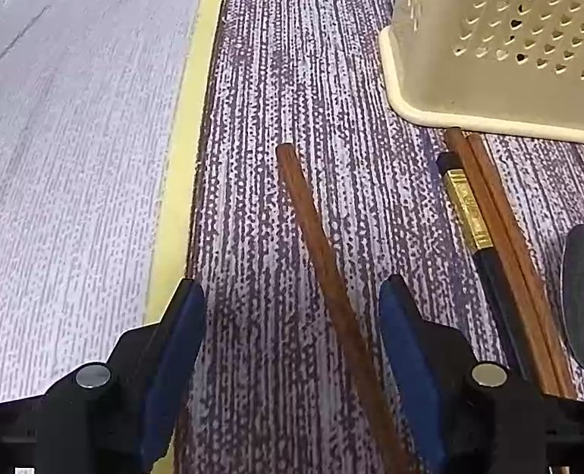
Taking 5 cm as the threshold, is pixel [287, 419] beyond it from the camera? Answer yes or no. Yes.
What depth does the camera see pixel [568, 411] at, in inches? About 2.7 in.
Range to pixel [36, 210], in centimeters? About 14.3 cm.
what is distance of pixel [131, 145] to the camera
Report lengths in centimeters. About 15.9 cm.
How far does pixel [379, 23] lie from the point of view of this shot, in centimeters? About 20.6 cm.
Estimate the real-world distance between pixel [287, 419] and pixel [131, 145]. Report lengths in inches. About 4.2 in.
